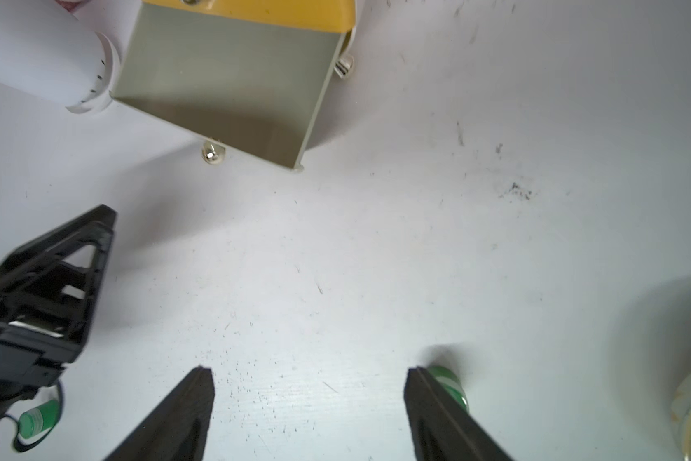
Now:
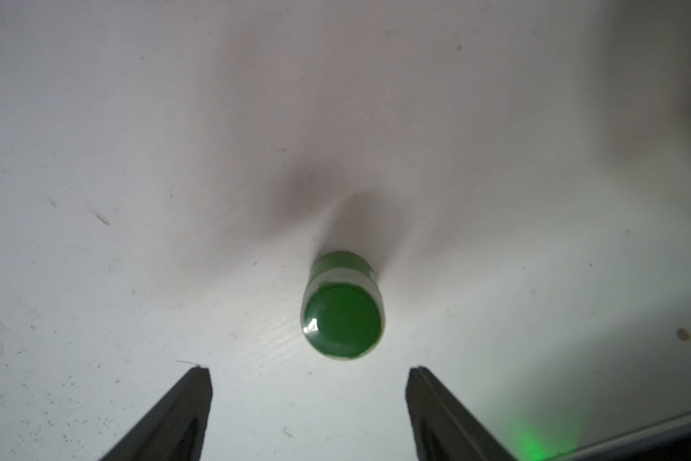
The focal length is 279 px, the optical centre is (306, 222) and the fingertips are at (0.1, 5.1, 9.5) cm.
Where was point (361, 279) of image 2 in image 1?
[456, 386]
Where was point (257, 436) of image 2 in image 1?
[350, 454]
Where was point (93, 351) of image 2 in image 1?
[277, 353]
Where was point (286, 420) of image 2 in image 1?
[374, 453]
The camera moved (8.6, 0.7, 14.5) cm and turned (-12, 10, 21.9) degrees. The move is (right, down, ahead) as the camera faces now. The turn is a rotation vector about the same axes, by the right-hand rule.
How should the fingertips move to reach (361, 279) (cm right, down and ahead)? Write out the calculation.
Same point in image 1: (456, 386)
Lens distortion: small
Corrected for the turn = (456, 386) rotated by (12, -10, -21.9) degrees = (423, 259)
Shift in x = 423 − 361 = 62 px
Pixels from centre = 423 − 306 = 117 px
Depth = (focal length × move right − pixels from centre × move ahead) / shift = (279 × 8.6 − 117 × 14.5) / 62 = (2399.4 − 1696.5) / 62 = 702.9 / 62 = 11.3 cm
Right of the camera = (x − centre x) × depth / focal length = (361 − 306) × 11.3 / 279 = 2.2 cm
Down from the camera = (y − centre y) × depth / focal length = (279 − 222) × 11.3 / 279 = 2.3 cm
Offset = (right, down, depth) − fingertips = (2.2, 2.3, 11.3) − (0.1, 5.1, 9.5) = (2.1, -2.8, 1.8) cm
Would closing now pinch that exact spot? no
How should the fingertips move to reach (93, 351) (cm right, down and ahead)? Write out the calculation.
Same point in image 1: (277, 353)
Lens distortion: small
Corrected for the turn = (277, 353) rotated by (12, -10, -21.9) degrees = (270, 300)
Shift in x = 270 − 93 = 177 px
Pixels from centre = 270 − 306 = -36 px
Depth = (focal length × move right − pixels from centre × move ahead) / shift = (279 × 8.6 − (-36) × 14.5) / 177 = (2399.4 − (-522)) / 177 = 2921.4 / 177 = 16.5 cm
Right of the camera ≈ -12.7 cm
Down from the camera ≈ 7.2 cm
Offset = (right, down, depth) − fingertips = (-12.7, 7.2, 16.5) − (0.1, 5.1, 9.5) = (-12.8, 2.1, 7.0) cm
Would closing now pinch that exact spot? no
